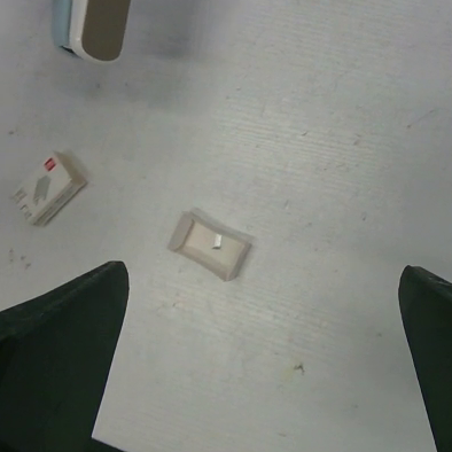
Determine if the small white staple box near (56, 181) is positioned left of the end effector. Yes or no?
Yes.
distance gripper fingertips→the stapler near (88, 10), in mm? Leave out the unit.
183
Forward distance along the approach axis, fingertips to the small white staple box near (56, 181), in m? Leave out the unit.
0.154
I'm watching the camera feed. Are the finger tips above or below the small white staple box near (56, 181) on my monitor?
Below.
